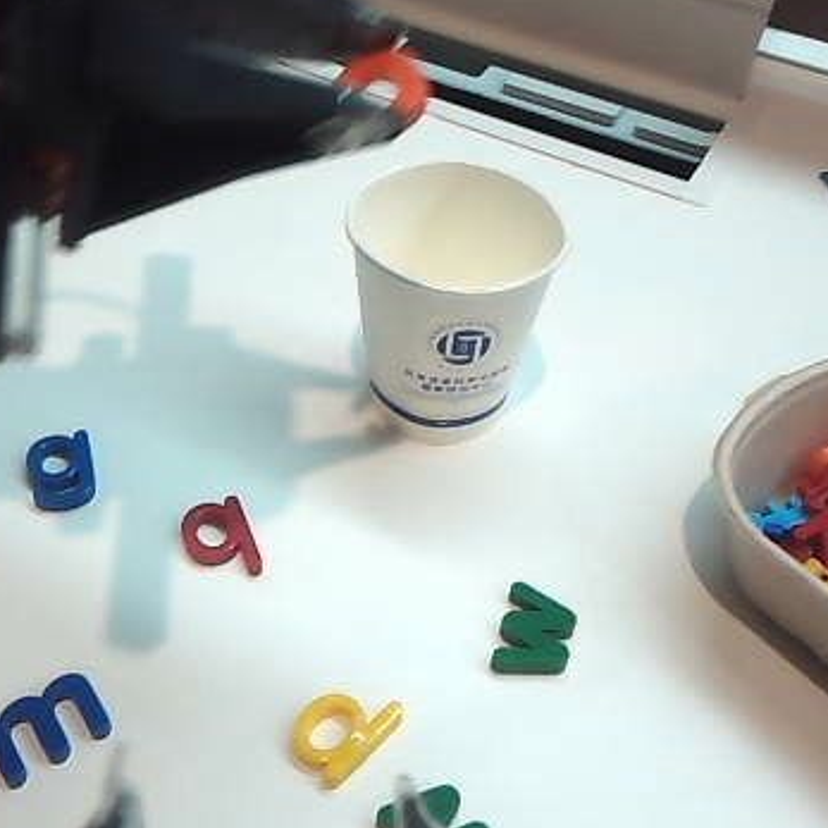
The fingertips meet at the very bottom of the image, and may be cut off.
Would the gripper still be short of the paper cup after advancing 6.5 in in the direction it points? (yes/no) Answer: Yes
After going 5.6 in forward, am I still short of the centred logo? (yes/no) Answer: Yes
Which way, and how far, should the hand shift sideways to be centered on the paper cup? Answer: 1.5 in to the right
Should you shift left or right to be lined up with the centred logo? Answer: Right
